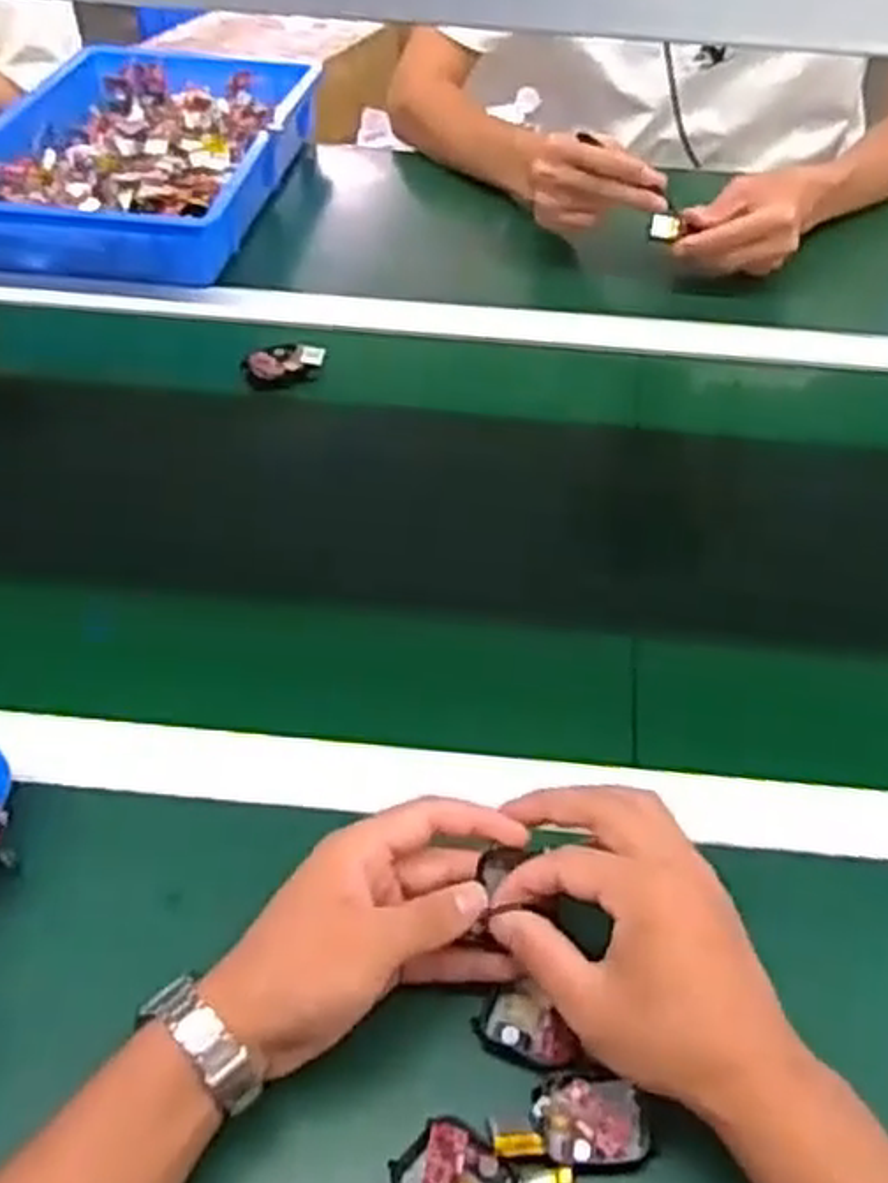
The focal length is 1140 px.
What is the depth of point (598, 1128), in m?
0.457
